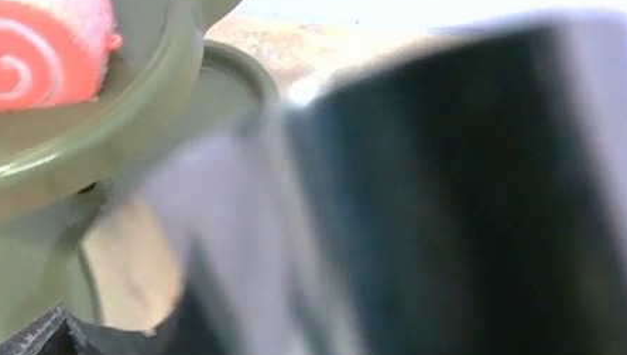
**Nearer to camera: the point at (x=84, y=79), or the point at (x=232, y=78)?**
The point at (x=84, y=79).

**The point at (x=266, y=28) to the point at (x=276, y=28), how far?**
Around 0.7 cm.

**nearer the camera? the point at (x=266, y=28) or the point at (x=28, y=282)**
The point at (x=28, y=282).

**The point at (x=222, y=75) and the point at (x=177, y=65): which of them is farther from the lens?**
The point at (x=222, y=75).

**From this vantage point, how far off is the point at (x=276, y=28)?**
Around 46.2 cm.

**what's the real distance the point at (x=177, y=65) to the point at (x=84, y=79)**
Around 3.2 cm.

